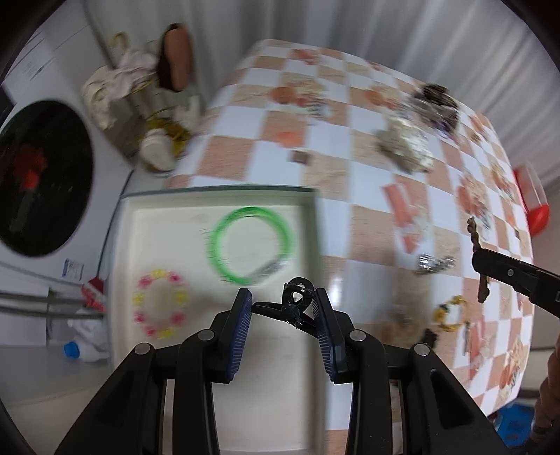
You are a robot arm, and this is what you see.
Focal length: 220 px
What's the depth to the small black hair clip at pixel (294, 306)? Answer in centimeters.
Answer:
11.4 cm
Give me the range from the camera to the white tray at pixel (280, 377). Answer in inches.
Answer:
7.1 in
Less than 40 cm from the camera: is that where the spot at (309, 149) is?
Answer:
Yep
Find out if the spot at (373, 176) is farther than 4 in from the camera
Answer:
Yep
